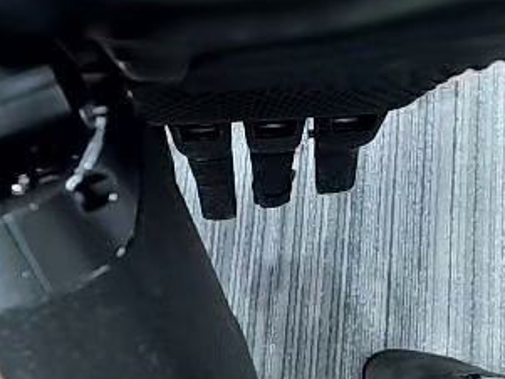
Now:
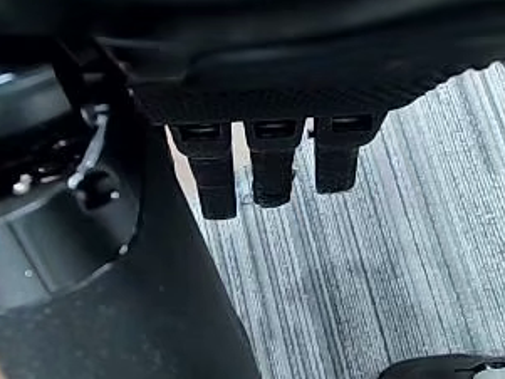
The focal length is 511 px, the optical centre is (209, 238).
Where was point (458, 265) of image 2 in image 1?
[484, 276]
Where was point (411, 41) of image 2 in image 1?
on the gripper
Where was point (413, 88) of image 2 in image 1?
on the gripper
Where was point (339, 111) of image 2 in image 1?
on the gripper
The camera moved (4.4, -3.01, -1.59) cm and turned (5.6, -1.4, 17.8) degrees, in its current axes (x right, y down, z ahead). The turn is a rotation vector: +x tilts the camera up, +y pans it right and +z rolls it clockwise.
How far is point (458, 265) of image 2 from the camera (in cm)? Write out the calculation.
In image 1: (484, 276)
Lens distortion: small
Without the rotation = (484, 276) rotated by (-5.6, 1.4, -17.8) degrees = (507, 237)
Shift in x = 507 - 458 = 49 px
Pixels from centre = 507 - 209 = 298 px
Depth = (focal length · move right - pixels from centre · move ahead) / shift = (511 · 4.4 - 298 · (-1.59)) / 49 = (2248.4 - (-473.82)) / 49 = 2722.22 / 49 = 55.6 cm
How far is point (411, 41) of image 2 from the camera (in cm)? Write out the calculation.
In image 1: it moves with the camera, so can't triangulate
Depth by eye ≈ 6.1 cm
